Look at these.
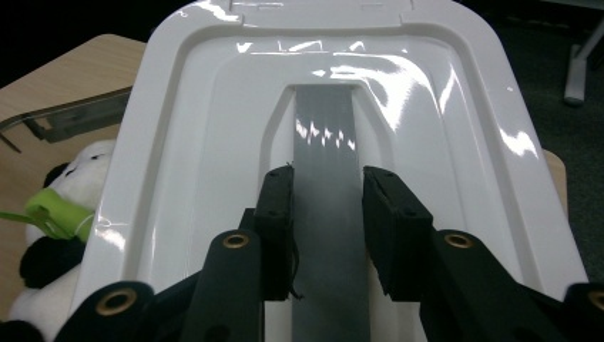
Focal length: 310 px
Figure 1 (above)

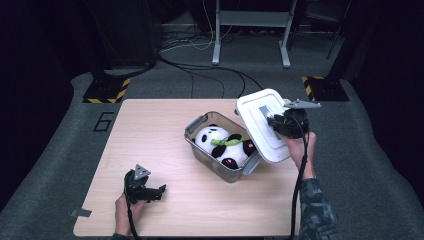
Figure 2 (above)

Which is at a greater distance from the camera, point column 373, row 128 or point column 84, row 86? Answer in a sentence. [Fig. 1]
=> Of point column 373, row 128 and point column 84, row 86, the one farther from the camera is point column 84, row 86.
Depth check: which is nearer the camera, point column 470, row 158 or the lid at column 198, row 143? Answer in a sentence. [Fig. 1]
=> Depth-wise, of point column 470, row 158 and the lid at column 198, row 143, the nearer is point column 470, row 158.
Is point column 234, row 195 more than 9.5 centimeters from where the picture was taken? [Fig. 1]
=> yes
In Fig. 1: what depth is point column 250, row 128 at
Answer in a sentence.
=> The scene depth at point column 250, row 128 is 15.1 centimeters.
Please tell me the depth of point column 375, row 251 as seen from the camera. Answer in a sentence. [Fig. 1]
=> The range from the camera to point column 375, row 251 is 8.8 centimeters.
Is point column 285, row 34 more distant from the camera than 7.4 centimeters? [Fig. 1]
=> yes
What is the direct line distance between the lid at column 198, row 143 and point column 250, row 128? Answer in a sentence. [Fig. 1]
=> Taking depth into account, the lid at column 198, row 143 and point column 250, row 128 are 2.5 centimeters apart.
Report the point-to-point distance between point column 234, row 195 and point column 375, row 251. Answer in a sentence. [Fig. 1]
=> From point column 234, row 195 to point column 375, row 251 it is 6.7 centimeters.
